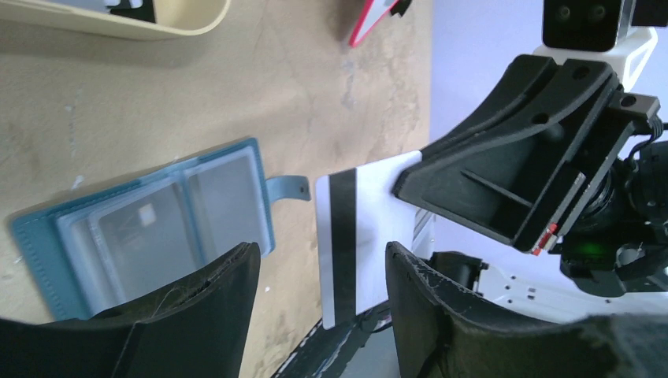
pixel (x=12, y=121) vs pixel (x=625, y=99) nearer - Pixel (x=12, y=121)
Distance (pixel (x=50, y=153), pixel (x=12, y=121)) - 0.02 m
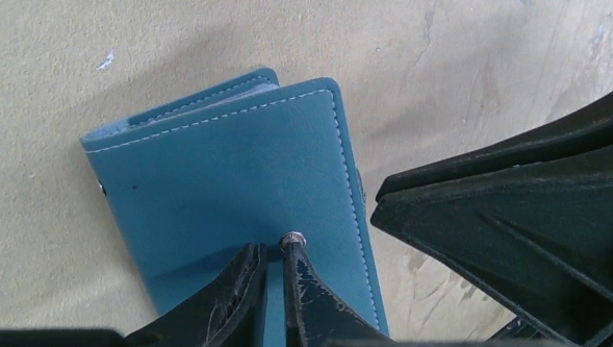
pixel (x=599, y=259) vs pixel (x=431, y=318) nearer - Pixel (x=599, y=259)
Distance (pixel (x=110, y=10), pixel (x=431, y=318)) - 0.25 m
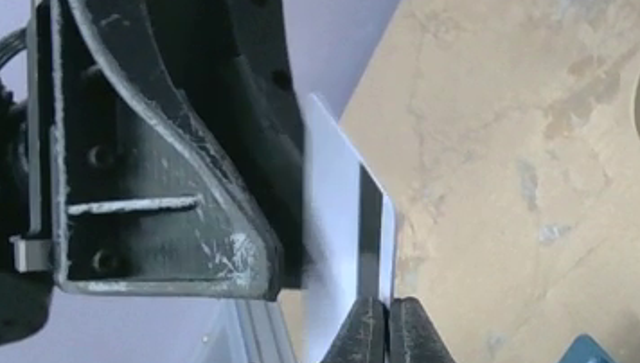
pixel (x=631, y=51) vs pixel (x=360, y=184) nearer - Pixel (x=360, y=184)
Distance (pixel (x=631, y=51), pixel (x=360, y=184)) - 0.28 m
